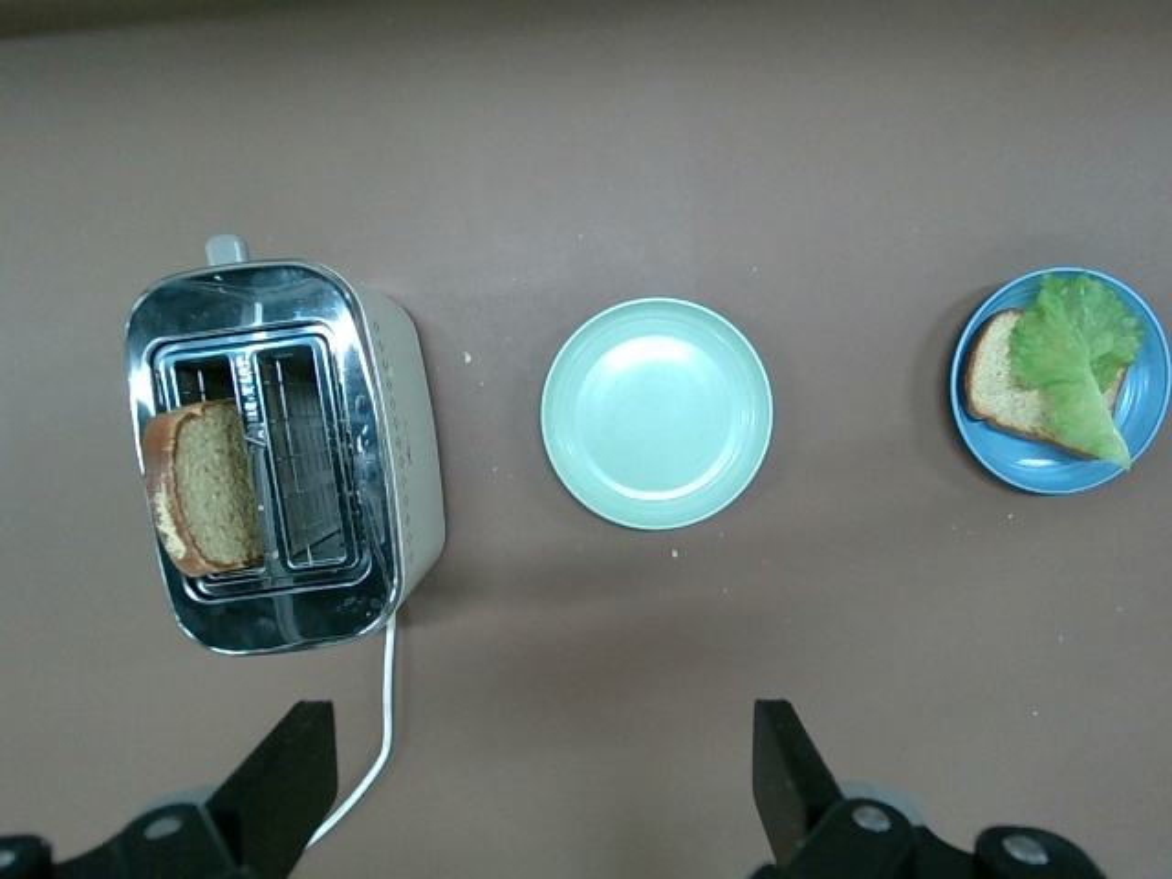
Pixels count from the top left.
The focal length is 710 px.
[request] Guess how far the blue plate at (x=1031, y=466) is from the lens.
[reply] Maybe 0.632 m.
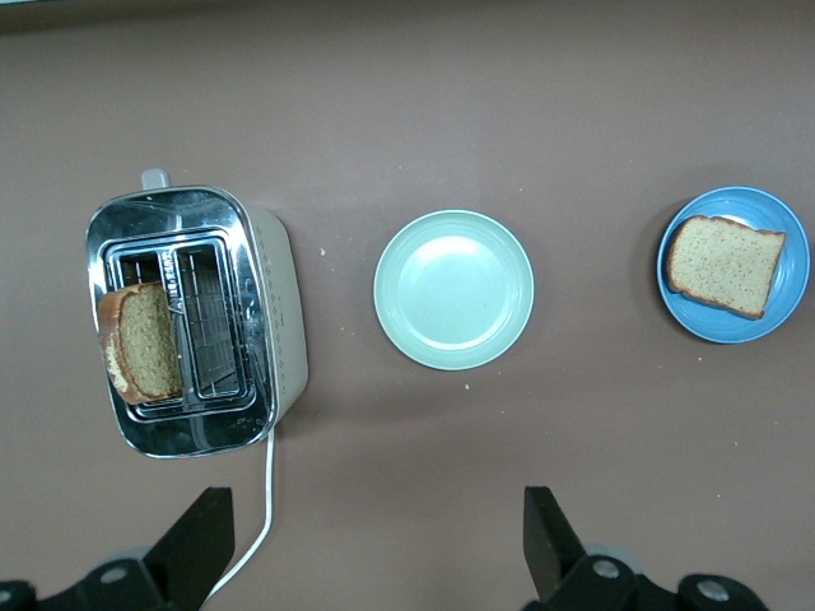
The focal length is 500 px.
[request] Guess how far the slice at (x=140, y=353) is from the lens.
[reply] Maybe 0.423 m.
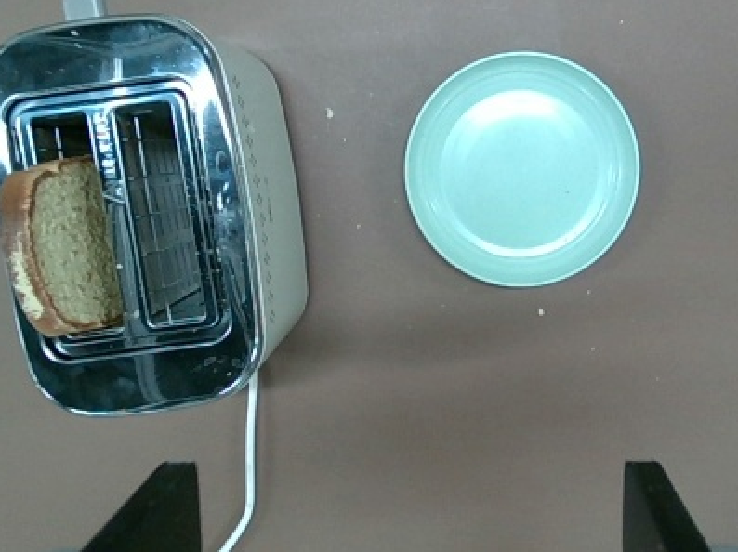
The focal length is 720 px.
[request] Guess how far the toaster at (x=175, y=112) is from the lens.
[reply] Maybe 0.436 m.
